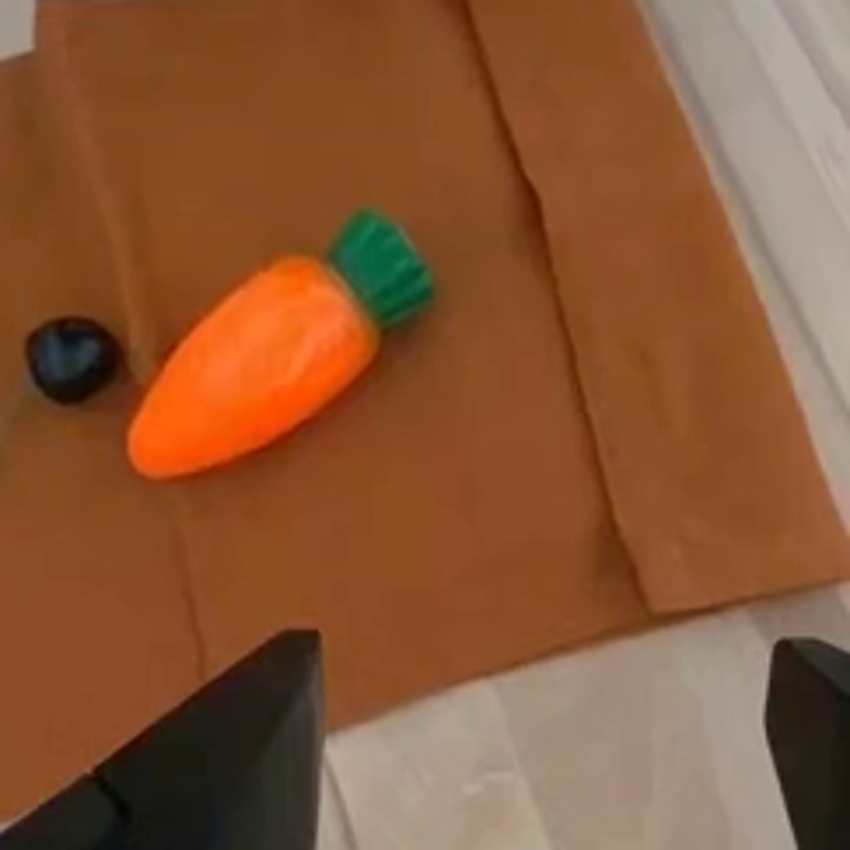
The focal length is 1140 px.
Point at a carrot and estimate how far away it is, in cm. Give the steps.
Position in the image: (278, 348)
Edges: (151, 478), (398, 231)
Apparent size = √((398 - 151)² + (478 - 231)²) = 349 px
Real size ≈ 9.3 cm
Depth = focal length · real size / apparent size = 1140 · 9.3 / 349 = 30.4 cm
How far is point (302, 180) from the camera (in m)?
0.339
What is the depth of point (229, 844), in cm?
7.1
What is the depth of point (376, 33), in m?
0.352
